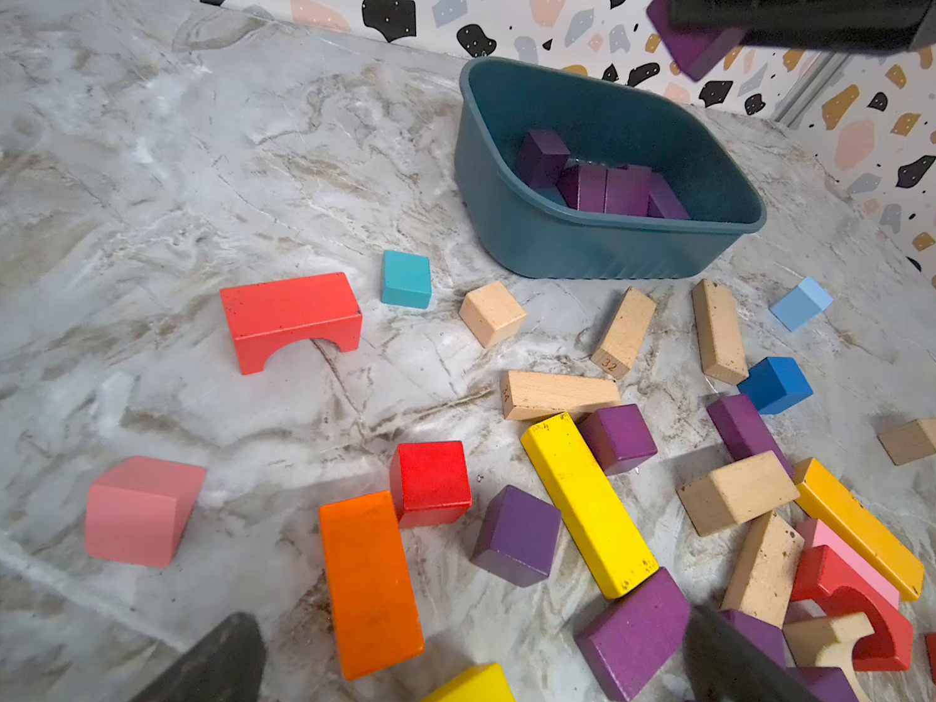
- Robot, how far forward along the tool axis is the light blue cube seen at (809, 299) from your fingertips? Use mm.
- around 292 mm
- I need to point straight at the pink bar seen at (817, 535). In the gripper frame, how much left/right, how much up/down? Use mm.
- right: 205 mm; down: 101 mm
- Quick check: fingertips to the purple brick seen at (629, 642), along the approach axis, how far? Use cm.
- around 5.9 cm
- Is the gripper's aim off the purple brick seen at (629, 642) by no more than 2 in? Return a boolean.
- false
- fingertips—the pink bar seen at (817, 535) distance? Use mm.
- around 261 mm
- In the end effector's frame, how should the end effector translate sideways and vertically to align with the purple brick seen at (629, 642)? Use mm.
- right: 69 mm; down: 94 mm
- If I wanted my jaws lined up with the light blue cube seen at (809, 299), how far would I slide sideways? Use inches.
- right: 11.3 in
